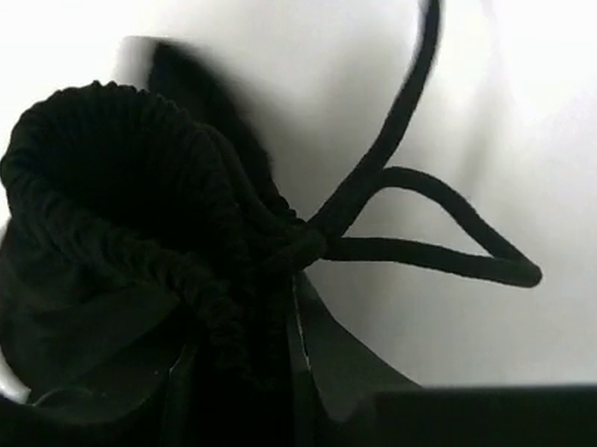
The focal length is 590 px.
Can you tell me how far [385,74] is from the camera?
7.84 inches

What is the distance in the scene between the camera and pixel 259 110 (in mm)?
228

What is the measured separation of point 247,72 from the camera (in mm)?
225

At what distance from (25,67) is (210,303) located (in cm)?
23.2

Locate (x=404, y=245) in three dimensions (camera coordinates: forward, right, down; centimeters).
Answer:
(21.0, 3.7, 0.8)

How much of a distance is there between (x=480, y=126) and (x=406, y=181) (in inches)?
1.23

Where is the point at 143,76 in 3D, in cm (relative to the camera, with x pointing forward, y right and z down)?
(23.6, -6.4, -6.0)

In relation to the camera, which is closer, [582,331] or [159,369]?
[159,369]

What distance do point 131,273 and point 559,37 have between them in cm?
13.8

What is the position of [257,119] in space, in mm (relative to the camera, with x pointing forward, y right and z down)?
(230, -16, -41)

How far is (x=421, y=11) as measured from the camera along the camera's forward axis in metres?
0.186

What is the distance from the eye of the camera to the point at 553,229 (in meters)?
0.189

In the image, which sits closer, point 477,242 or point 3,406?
point 3,406

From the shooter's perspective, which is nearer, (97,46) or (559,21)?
(559,21)

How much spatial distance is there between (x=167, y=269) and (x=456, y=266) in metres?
0.125

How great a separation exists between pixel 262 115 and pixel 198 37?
0.135 ft

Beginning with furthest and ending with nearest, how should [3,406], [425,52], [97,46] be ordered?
[97,46] → [425,52] → [3,406]

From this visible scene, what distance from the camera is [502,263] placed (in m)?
0.200

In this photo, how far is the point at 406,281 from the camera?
0.221 m

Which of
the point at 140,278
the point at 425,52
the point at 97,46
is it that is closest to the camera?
the point at 140,278

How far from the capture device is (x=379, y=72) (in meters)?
0.200

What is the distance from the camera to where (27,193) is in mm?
114
